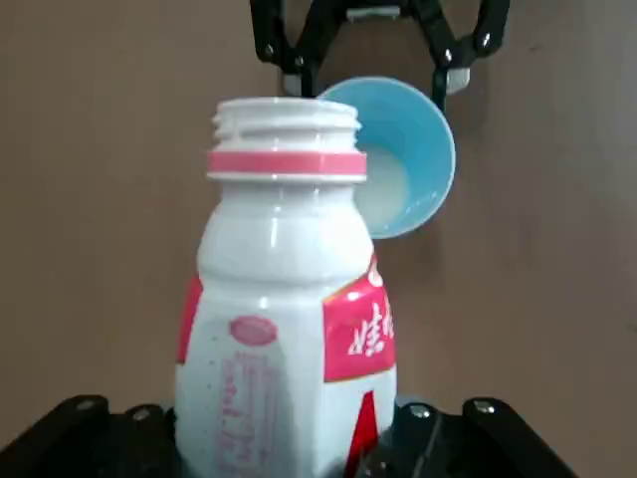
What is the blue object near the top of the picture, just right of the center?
It is a light blue cup with some whitish liquid inside.
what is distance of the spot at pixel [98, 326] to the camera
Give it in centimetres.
25.1
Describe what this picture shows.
A black gripper at the bottom holds an open white bottle with red and pink markings, while another black gripper at the top is by a light blue cup, all over a plain brown surface.
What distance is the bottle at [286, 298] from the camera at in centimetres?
8.3
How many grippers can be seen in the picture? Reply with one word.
Two
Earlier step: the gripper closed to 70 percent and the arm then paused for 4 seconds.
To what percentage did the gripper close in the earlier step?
70 percent
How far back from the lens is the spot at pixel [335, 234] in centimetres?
8.8
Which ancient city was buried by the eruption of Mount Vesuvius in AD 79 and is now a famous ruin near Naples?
The city was Pompeii.
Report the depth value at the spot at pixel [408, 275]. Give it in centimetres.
25.5
